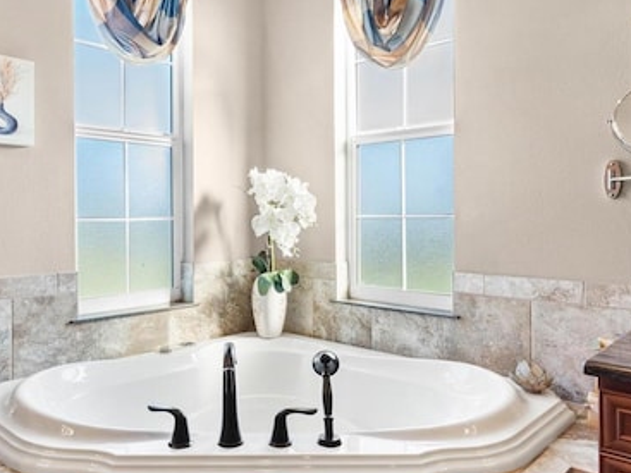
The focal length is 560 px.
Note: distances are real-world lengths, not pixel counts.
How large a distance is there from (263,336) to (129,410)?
2.76 feet

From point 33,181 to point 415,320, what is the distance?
71.1 inches

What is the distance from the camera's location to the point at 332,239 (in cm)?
298

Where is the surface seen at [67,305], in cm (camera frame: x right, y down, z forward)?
(-107, 30, 234)

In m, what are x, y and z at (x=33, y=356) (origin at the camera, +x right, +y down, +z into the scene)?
(-1.16, 0.50, 2.22)

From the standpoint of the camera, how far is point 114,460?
1.46 m

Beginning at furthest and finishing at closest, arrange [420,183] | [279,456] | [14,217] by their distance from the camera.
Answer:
1. [420,183]
2. [14,217]
3. [279,456]

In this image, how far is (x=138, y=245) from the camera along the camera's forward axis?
9.10 ft

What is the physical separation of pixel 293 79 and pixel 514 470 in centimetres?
223

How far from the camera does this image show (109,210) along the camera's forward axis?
104 inches

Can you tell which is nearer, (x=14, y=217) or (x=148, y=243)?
(x=14, y=217)

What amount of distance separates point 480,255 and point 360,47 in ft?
3.85

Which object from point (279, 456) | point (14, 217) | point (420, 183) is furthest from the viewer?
point (420, 183)

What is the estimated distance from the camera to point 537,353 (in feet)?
7.64

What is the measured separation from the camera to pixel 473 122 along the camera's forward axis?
2493 millimetres

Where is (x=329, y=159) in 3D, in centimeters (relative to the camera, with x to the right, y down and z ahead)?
(7, -41, 297)

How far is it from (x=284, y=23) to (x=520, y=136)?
59.2 inches

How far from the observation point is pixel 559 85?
2.25 m

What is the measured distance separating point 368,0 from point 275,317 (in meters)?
1.66

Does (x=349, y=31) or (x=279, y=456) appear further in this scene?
(x=349, y=31)

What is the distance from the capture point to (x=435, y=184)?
2.74 metres

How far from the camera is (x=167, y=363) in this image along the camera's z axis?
248cm

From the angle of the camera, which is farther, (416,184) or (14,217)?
(416,184)
